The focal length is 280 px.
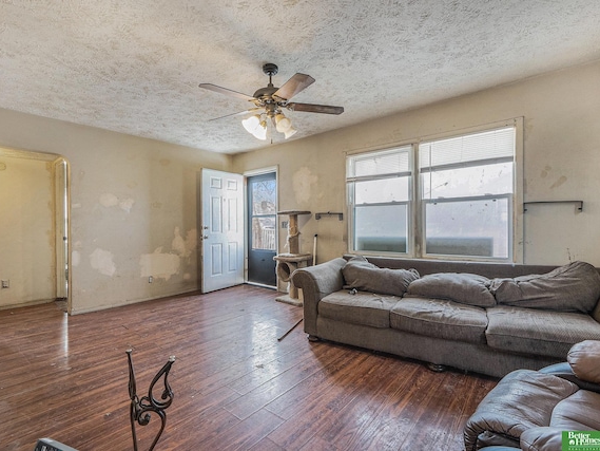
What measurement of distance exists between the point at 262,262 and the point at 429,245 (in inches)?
123

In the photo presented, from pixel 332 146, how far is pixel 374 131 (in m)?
0.68

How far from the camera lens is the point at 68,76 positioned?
8.74 feet

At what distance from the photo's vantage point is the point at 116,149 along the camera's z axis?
4.24 m

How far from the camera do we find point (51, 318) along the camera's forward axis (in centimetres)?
370

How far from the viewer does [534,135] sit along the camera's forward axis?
2.81 m

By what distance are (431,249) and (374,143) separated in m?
1.61

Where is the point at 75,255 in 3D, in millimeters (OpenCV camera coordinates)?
(-3072, 406, 3839)

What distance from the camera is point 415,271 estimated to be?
10.5ft

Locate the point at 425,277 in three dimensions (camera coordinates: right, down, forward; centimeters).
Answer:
(131, 54, 291)

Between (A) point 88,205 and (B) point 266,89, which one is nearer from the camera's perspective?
(B) point 266,89

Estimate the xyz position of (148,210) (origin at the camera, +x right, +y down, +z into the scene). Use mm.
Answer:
(-2498, -241, 4615)

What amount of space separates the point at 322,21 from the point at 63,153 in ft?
12.5

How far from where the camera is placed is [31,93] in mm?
2993

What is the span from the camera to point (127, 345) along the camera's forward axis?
284cm

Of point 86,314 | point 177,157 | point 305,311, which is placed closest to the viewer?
point 305,311

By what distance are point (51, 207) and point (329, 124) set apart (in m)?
4.71

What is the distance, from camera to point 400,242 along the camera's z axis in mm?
3716

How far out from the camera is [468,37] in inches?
85.3

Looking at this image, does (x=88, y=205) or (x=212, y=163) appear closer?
(x=88, y=205)

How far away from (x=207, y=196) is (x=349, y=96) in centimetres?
297

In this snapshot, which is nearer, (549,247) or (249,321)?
(549,247)

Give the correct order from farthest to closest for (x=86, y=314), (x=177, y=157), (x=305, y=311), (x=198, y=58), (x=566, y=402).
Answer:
(x=177, y=157) > (x=86, y=314) > (x=305, y=311) > (x=198, y=58) > (x=566, y=402)
